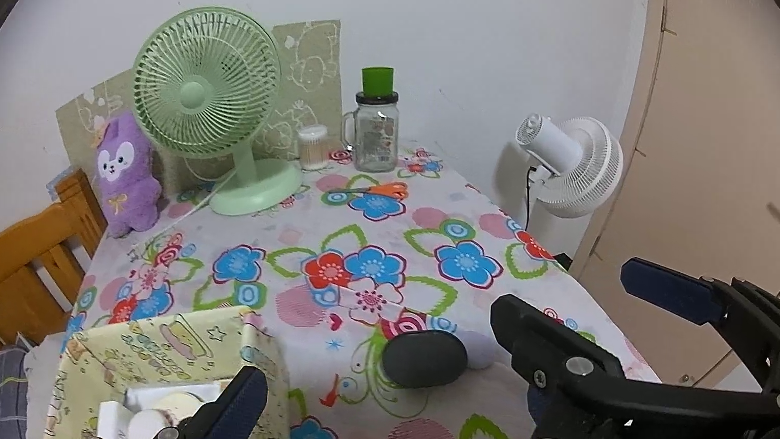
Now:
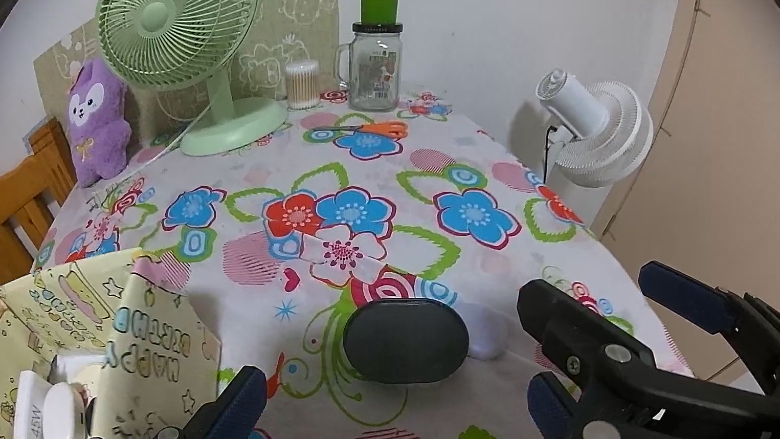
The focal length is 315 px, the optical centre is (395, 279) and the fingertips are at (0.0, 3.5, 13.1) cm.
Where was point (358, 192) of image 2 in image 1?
[375, 249]
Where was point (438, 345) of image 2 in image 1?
[446, 361]
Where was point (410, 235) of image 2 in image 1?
[419, 283]
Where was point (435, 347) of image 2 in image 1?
[444, 362]
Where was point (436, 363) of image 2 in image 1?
[446, 372]
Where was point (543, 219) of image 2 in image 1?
[521, 260]
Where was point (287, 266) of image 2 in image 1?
[331, 312]
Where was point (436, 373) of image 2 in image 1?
[446, 379]
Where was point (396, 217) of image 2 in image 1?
[407, 269]
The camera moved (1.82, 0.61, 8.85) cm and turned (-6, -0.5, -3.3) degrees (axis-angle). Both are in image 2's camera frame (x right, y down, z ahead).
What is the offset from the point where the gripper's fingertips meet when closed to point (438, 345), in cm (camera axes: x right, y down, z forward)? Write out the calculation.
Match in image 1: (446, 361)
Lens distortion: too large to triangulate
Depth by eye ≈ 17.9 cm
Right of the camera = (x - centre x) × depth / focal length = (438 - 395) × 17.9 / 315 = 2.4 cm
Down from the camera = (y - centre y) × depth / focal length = (345 - 279) × 17.9 / 315 = 3.8 cm
Offset = (right, down, depth) - fingertips = (2.4, 3.8, 17.9) - (0.0, 3.5, 13.1) = (2.4, 0.3, 4.8) cm
Between the fingers? no
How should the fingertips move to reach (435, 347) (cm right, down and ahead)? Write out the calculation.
Match in image 1: (444, 362)
Lens distortion: too large to triangulate
Depth by eye ≈ 17.9 cm
Right of the camera = (x - centre x) × depth / focal length = (435 - 395) × 17.9 / 315 = 2.3 cm
Down from the camera = (y - centre y) × depth / focal length = (347 - 279) × 17.9 / 315 = 3.9 cm
Offset = (right, down, depth) - fingertips = (2.3, 3.9, 17.9) - (0.0, 3.5, 13.1) = (2.3, 0.4, 4.8) cm
Between the fingers? no
